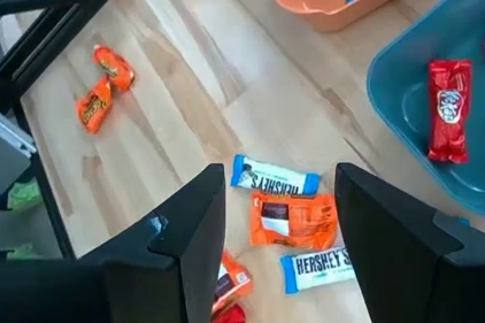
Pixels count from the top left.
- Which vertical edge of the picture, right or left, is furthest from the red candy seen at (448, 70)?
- Left
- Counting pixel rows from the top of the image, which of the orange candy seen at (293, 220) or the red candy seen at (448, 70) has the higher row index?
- The orange candy
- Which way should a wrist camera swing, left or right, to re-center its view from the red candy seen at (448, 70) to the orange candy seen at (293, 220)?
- Left
